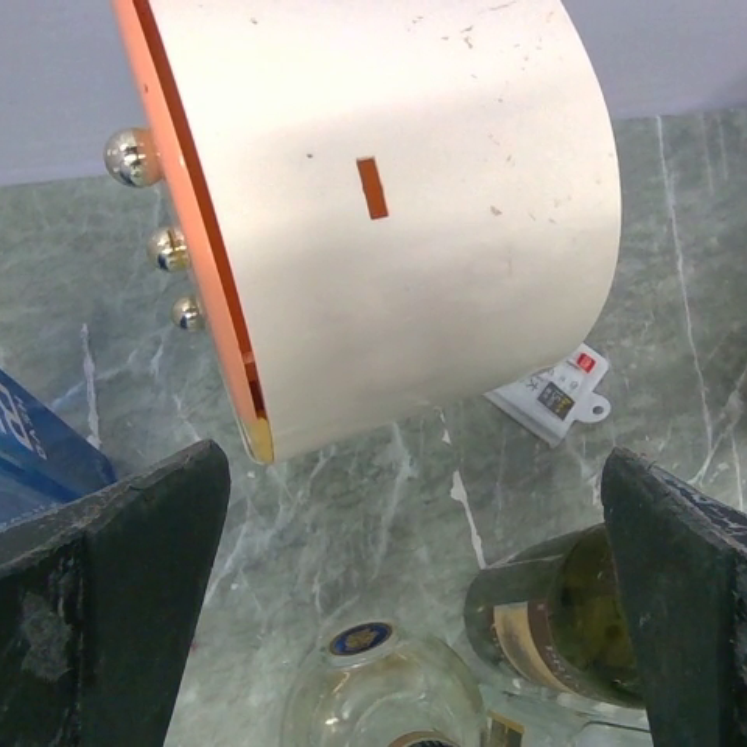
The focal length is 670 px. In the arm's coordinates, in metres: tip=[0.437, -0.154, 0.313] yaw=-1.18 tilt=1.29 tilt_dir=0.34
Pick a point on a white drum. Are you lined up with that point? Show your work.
White drum: pixel (375, 140)
Going straight down, the gripper lands at: (338, 586)
Offset right in the picture ≈ -0.010 m, after correcting for the viewing angle (in raw pixels, the point is right of the landing spot)
Offset up in the picture ≈ 0.132 m
Picture right, in the arm's axes = (cos(yaw), sin(yaw)) = (cos(-1.18), sin(-1.18)) = (0.381, -0.925)
Picture up, in the arm's axes = (-sin(yaw), cos(yaw)) = (0.925, 0.381)
Move = offset right · picture right + offset up · picture up = -0.010 · (0.381, -0.925) + 0.132 · (0.925, 0.381) = (0.118, 0.060) m
Target = tip + move = (0.437, -0.154) + (0.118, 0.060) = (0.555, -0.094) m
Length of the move = √(0.118² + 0.060²) = 0.132 m
Lined up (within 0.02 m)? 0.132 ≥ 0.02, so no
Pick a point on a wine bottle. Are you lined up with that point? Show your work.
Wine bottle: pixel (545, 621)
Going straight down, the gripper lands at: (338, 586)
Offset right in the picture ≈ 0.076 m
Offset up in the picture ≈ -0.027 m
Picture right, in the arm's axes = (cos(yaw), sin(yaw)) = (cos(-1.18), sin(-1.18)) = (0.381, -0.925)
Picture up, in the arm's axes = (-sin(yaw), cos(yaw)) = (0.925, 0.381)
Move = offset right · picture right + offset up · picture up = 0.076 · (0.381, -0.925) + (-0.027) · (0.925, 0.381) = (0.004, -0.081) m
Target = tip + move = (0.437, -0.154) + (0.004, -0.081) = (0.441, -0.235) m
Length of the move = √(0.004² + (-0.081)²) = 0.081 m
Lined up (within 0.02 m)? 0.081 ≥ 0.02, so no
